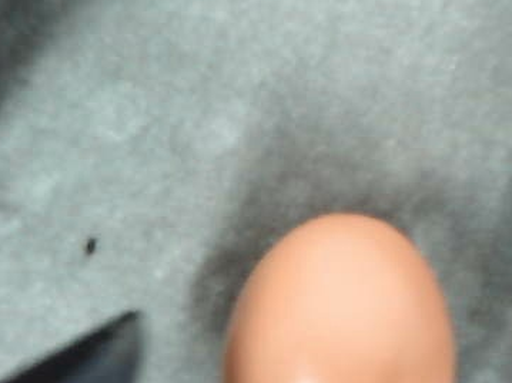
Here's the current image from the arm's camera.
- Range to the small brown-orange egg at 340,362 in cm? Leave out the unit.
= 10.7
